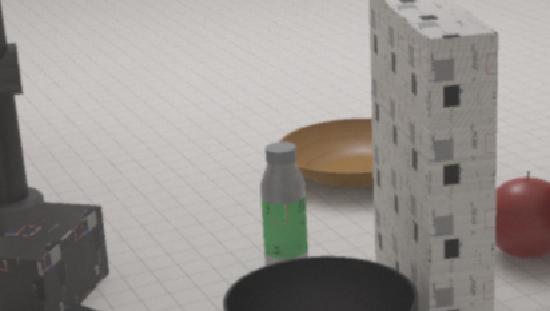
1. Find the depth of the bottle at [283, 204]. (Unit: cm) Format: JSON
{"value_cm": 116}
2. Depth comparison between point [386, 171] and point [335, 132]: which is farther? Format: JSON
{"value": "point [335, 132]"}
3. in the picture how much farther away point [12, 68] is than point [333, 292]
(Unit: cm) Format: JSON
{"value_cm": 18}
4. Is point [355, 138] more than 300cm from where the picture was taken? Format: JSON
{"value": false}
5. hey which is further back, point [43, 258] or point [321, 243]
Format: JSON
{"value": "point [321, 243]"}
